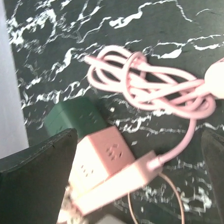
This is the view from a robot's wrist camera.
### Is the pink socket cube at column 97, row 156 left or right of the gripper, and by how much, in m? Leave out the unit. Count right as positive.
-0.053

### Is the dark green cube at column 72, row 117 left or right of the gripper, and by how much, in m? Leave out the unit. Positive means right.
-0.086

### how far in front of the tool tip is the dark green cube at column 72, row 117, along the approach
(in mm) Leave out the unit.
83

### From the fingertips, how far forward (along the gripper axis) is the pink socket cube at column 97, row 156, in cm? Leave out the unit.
4.2

